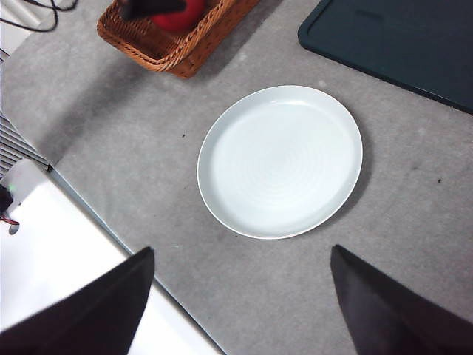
The red tomato: lateral and vertical shift needed to align the TCP? Use cm. Leave out the unit. Use signs: + is right and up.
[-9.9, 10.5]

What horizontal-and-vertical displacement aligns the gripper with the brown wicker basket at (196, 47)? Use cm. Leave out the unit. Use signs: + is right and up.
[-6.1, 7.1]

Tell me whether the jaws would still fall short of the brown wicker basket once pushed 27 centimeters along their axis. Yes or no?
Yes

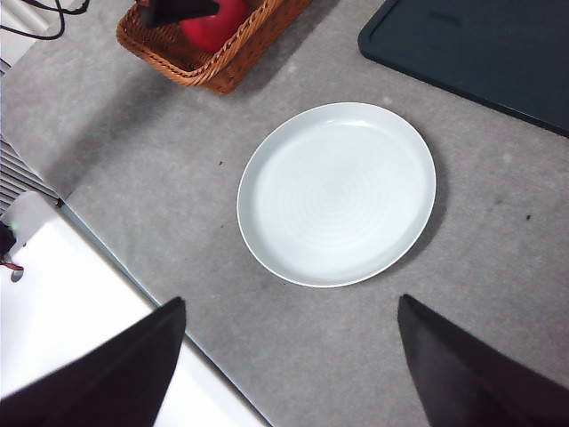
The red tomato: lateral and vertical shift needed to align the TCP? Use cm. Leave out the unit. Positive means right and up.
[-9.8, 9.7]

Tell me whether the jaws would still fall short of the red tomato once pushed 30 centimeters along their axis. Yes or no?
Yes

